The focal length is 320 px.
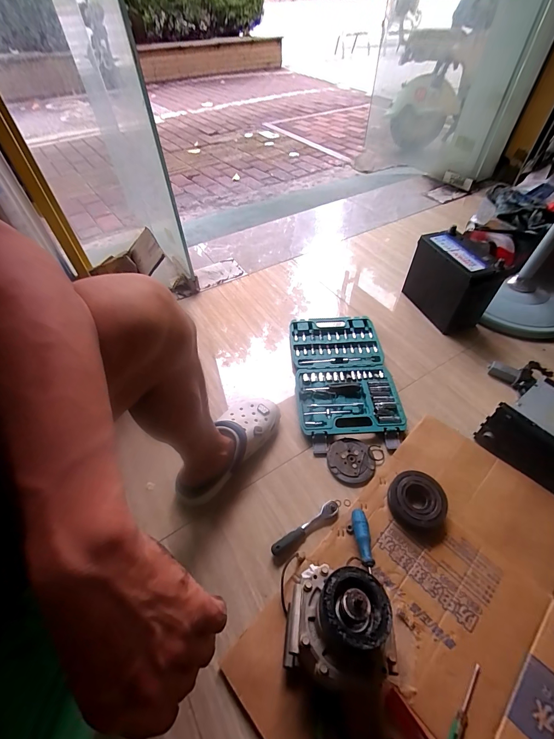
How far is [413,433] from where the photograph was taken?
2.316ft

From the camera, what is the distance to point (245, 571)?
1.882ft

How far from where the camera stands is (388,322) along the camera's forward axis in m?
0.997

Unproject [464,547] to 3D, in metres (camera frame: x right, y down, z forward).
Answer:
(0.336, 0.320, 0.567)

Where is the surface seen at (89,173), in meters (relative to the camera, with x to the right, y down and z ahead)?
(-1.248, -1.307, 2.105)

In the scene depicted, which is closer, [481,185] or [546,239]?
[546,239]

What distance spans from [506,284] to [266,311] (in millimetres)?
736

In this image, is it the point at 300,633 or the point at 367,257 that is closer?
the point at 300,633

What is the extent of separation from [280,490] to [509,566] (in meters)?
0.421

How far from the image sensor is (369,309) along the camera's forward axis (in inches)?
41.00

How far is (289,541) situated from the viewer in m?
0.585

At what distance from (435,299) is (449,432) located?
17.36 inches

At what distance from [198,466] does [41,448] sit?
416 mm

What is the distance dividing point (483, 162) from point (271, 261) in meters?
1.455

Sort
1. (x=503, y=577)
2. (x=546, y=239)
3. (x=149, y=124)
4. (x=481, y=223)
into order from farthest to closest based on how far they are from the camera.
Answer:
(x=481, y=223) > (x=546, y=239) > (x=149, y=124) > (x=503, y=577)

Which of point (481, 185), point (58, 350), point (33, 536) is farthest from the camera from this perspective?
point (481, 185)

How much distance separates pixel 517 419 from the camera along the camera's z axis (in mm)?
625

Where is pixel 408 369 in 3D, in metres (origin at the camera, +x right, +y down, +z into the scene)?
(0.357, -0.001, 0.859)

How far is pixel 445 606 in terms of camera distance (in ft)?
1.698

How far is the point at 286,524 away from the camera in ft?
1.992

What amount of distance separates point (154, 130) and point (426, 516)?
38.72 inches

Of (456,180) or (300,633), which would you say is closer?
(300,633)

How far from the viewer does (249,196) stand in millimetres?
1869
